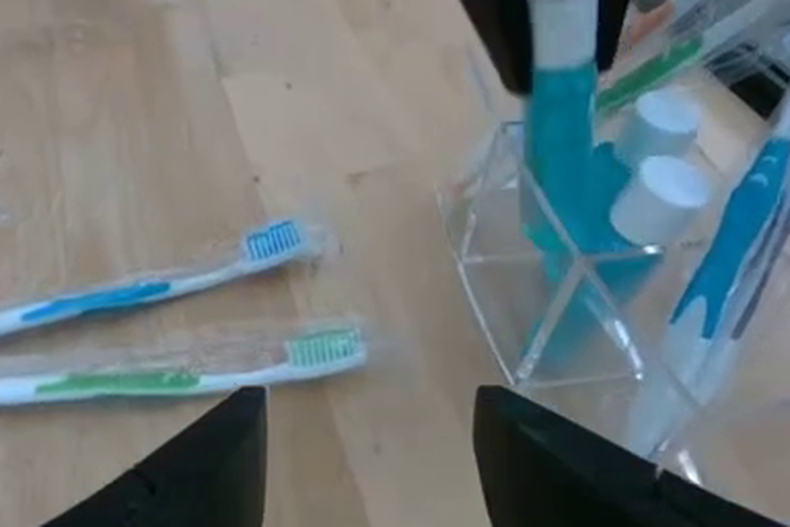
Q: tcp to the white toothbrush at column 324, row 355 along the approach axis, how far
[A] 55 cm
[B] 14 cm
[C] 35 cm
[D] 22 cm
A: B
Q: How much further along its pointing direction must the tool tip go to reach the level of the blue-bristled toothbrush at column 286, row 241?
[A] 9 cm
[B] 19 cm
[C] 13 cm
A: B
Q: For alignment with the blue-bristled toothbrush at column 286, row 241, what lateral step should the arm take?
A: left by 2 cm
Q: hand lined up w/ the white toothbrush at column 324, row 355 to within 3 cm?
[A] No
[B] Yes
A: A
